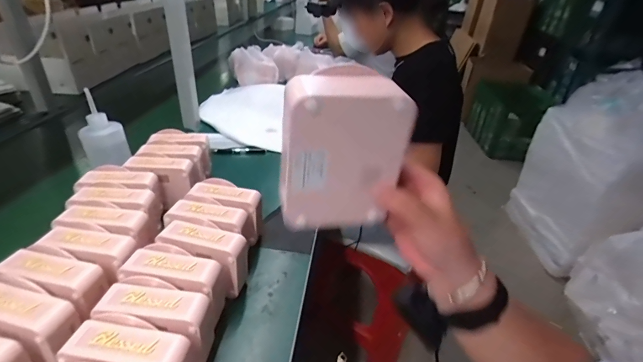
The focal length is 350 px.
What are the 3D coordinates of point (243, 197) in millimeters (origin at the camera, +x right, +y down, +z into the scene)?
(-132, 28, 590)

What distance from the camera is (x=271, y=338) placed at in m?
0.485

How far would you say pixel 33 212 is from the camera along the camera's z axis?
0.871 metres

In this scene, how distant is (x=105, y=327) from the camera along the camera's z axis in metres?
0.376

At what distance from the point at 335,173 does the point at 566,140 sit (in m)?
1.567

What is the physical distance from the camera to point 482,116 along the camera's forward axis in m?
2.464

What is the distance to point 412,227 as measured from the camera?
12.23 inches

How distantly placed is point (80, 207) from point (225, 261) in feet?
0.806

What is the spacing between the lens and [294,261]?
0.609 meters

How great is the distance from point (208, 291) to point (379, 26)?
0.720 meters

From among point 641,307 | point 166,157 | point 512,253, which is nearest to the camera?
point 166,157

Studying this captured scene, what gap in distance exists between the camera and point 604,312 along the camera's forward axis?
45.02 inches

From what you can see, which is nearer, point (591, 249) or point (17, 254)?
point (17, 254)

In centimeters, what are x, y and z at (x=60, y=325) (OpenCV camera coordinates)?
(-28.7, 15.9, 38.4)

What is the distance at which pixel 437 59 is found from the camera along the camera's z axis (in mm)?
829

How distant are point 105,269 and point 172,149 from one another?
304mm

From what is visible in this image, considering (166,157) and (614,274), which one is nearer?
(166,157)

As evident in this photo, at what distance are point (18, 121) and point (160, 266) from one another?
855 millimetres

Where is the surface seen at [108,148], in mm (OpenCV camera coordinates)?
(-396, -61, 647)

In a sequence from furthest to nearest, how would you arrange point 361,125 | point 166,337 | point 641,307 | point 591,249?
point 591,249, point 641,307, point 166,337, point 361,125

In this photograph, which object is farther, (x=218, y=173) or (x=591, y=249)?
(x=591, y=249)

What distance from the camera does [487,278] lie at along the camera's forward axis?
0.329 metres

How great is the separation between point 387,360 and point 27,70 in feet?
4.360
